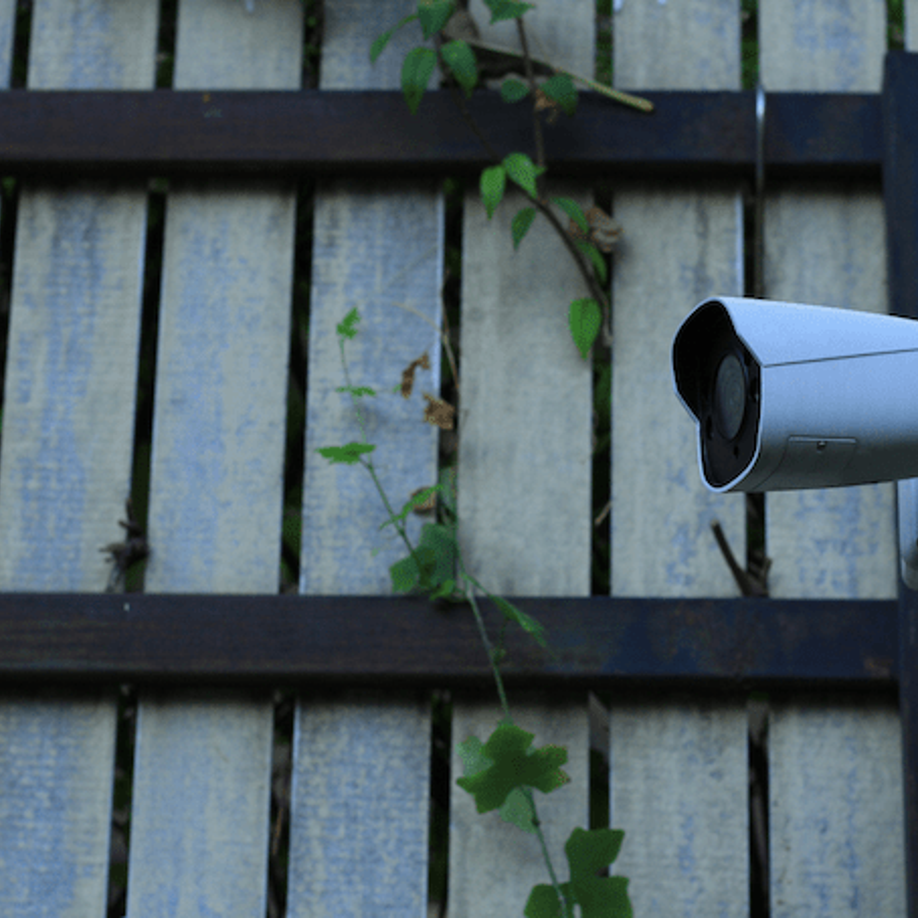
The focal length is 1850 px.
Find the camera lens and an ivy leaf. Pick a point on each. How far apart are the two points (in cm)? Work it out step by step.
Camera lens: at (728, 397), depth ≈ 91.7 cm
Ivy leaf: at (514, 769), depth ≈ 119.3 cm
Offset across the image ≈ 25.7 cm
Depth offset = 119.3 - 91.7 = 27.6 cm
Straight-line distance = √(offset across the image² + depth offset²) = √(25.7² + 27.6²) = 37.7 cm
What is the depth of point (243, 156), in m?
1.32
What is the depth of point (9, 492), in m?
1.30
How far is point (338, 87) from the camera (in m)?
1.37
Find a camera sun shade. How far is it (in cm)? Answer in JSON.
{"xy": [830, 395], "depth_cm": 87.0}
